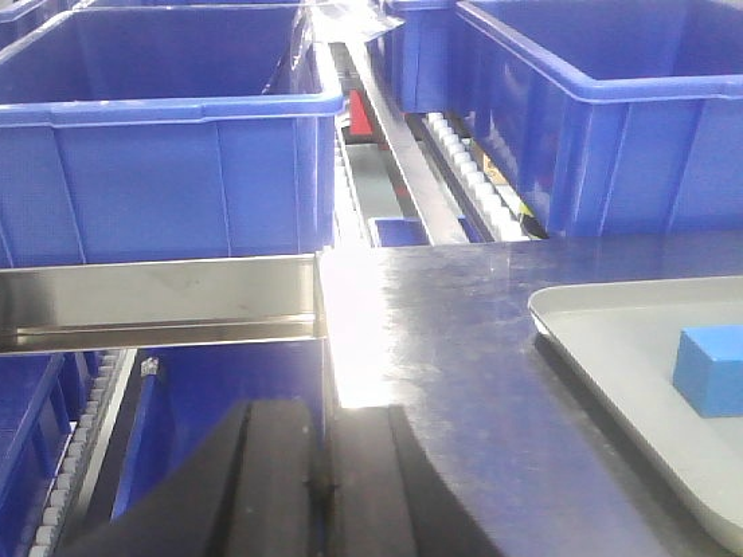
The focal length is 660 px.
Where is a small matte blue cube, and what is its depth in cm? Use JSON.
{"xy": [708, 368], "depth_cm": 34.3}
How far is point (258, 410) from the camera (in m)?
0.12
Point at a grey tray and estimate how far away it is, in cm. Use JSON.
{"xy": [616, 332], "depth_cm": 43.8}
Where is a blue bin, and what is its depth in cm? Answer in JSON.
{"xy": [141, 144], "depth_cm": 56.2}
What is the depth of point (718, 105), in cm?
55.8
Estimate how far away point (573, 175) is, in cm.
61.2
